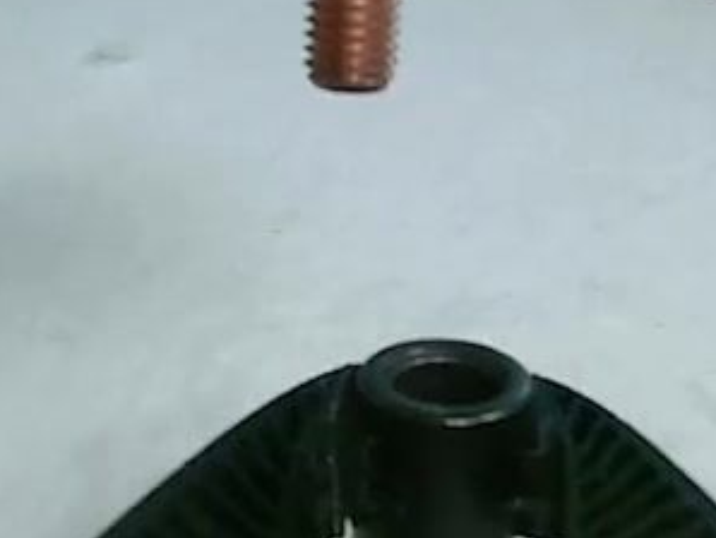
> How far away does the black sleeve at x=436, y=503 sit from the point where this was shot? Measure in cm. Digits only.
12.5
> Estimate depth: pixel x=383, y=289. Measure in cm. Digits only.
29.6
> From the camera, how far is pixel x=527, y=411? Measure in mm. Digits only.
125
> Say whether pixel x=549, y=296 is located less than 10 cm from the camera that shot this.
no
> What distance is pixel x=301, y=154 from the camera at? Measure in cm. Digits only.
34.3
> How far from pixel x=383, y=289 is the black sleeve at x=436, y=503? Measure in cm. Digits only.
17.2
